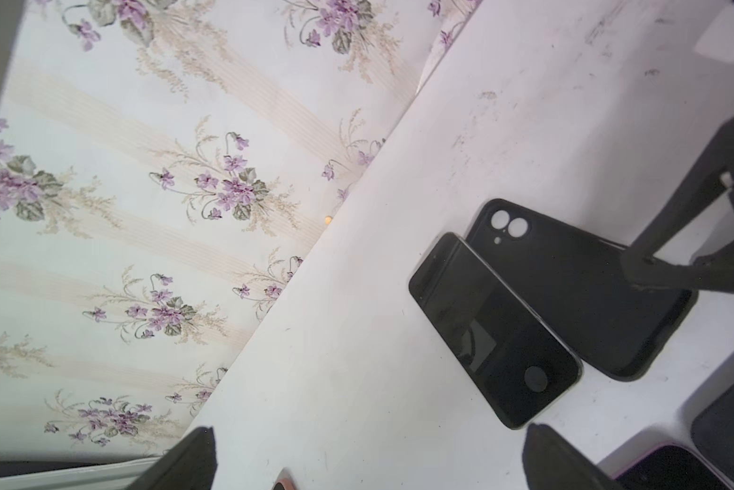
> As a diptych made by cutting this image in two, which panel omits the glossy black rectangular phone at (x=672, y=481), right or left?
left
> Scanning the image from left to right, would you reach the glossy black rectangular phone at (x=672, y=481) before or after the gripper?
after
